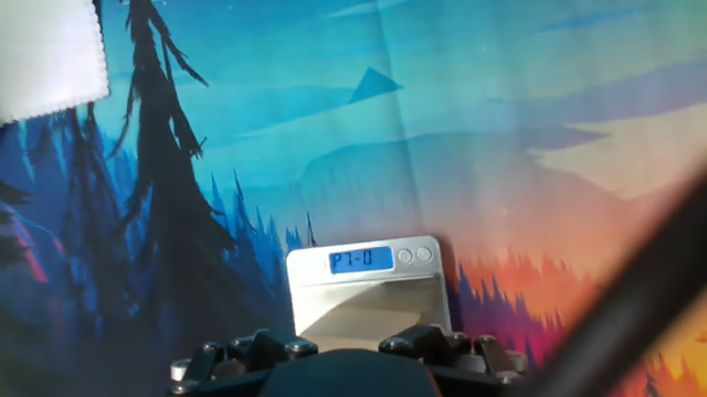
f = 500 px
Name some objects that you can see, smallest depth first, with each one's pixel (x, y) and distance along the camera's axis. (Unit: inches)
- silver digital scale: [351, 296], 13.1 in
- white cloth: [52, 54], 16.0 in

